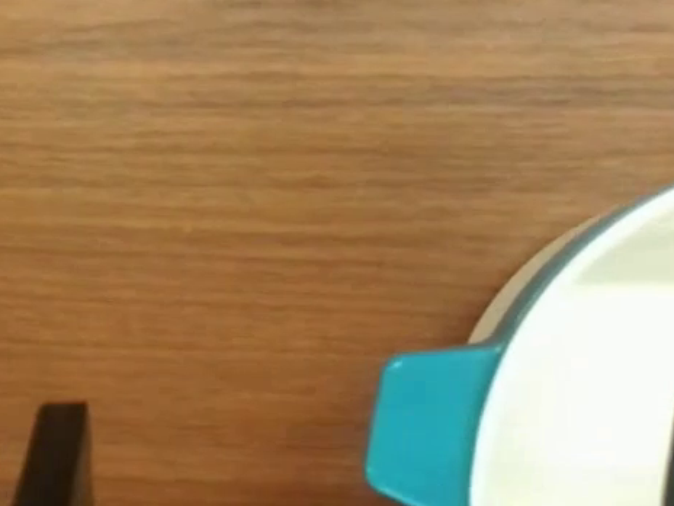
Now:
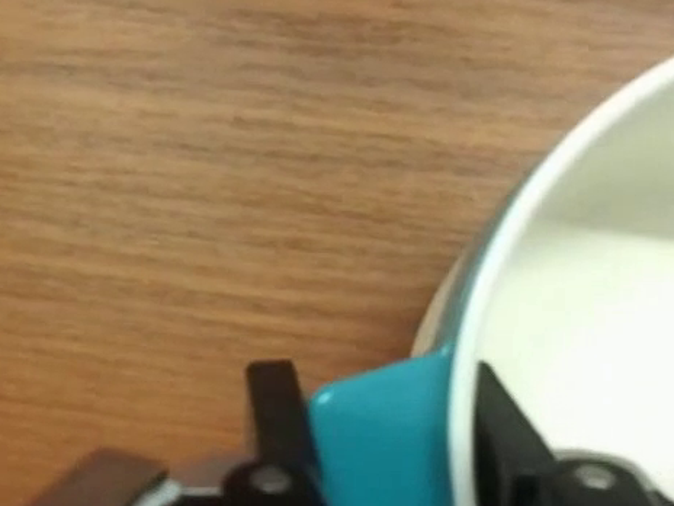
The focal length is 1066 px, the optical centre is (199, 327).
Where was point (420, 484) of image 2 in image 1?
[460, 426]
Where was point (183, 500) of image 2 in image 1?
on the gripper
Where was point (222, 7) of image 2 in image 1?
out of view
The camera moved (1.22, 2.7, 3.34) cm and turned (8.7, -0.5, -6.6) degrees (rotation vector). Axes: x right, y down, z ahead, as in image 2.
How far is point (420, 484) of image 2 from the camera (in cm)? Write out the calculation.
Same point in image 1: (460, 426)
Lens distortion: small
With the camera's turn undone = (460, 426) rotated by (-8.7, 0.5, 6.6) degrees = (454, 624)
Parallax in y = 624 − 484 = 140 px
Pixels from centre = 624 − 327 = 297 px
Depth = (focal length × move down − pixels from centre × move ahead) / parallax = (1066 × 2.7 − 297 × 3.34) / 140 = (2878.2 − 991.98) / 140 = 1886.22 / 140 = 13.5 cm
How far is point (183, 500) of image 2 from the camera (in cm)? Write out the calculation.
Same point in image 1: it moves with the camera, so can't triangulate
Depth ≈ 12.3 cm
